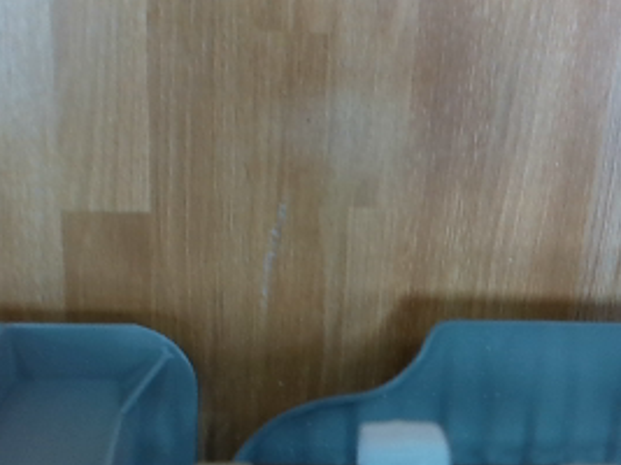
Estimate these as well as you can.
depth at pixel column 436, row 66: 22.3 centimeters
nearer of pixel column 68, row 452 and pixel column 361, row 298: Pixel column 68, row 452
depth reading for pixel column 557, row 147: 23.4 centimeters
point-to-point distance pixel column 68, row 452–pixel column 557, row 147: 17.5 centimeters
